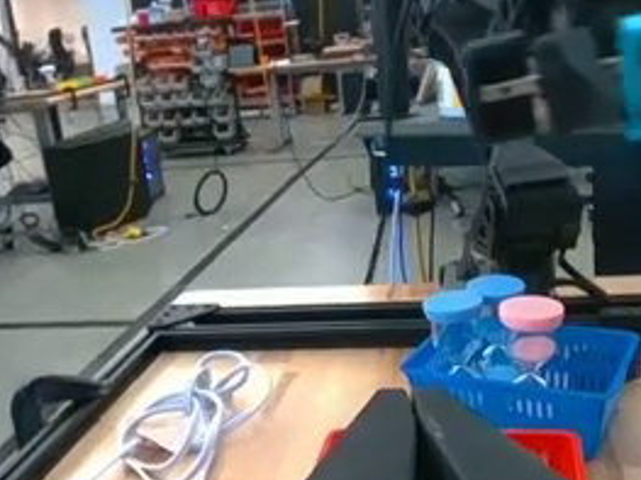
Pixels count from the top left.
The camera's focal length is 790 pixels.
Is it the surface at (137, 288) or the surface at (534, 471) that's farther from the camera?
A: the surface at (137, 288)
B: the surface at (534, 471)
A
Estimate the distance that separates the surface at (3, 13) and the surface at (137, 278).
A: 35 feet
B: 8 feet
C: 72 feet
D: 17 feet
B
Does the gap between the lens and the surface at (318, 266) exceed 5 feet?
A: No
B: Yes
B
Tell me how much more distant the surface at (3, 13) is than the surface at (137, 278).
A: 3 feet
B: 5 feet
B
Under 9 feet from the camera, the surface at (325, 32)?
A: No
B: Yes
A
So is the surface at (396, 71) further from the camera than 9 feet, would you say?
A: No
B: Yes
A
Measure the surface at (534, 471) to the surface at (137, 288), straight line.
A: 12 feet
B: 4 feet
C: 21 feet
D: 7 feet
A
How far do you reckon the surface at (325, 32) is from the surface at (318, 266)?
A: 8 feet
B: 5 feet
A
